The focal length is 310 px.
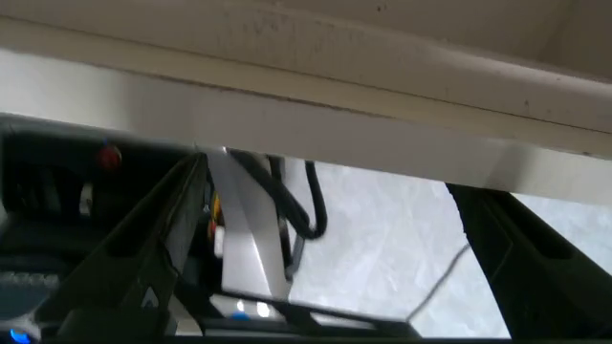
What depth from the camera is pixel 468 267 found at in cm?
90.6
